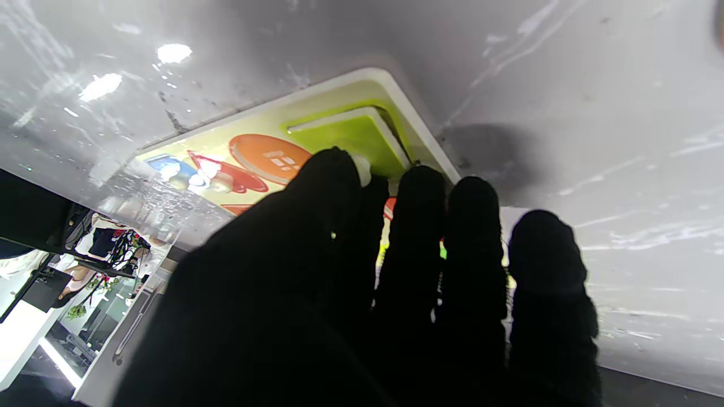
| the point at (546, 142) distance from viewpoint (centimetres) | 9.3 |
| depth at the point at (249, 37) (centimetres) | 9.4 |
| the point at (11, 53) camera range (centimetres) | 15.2 |
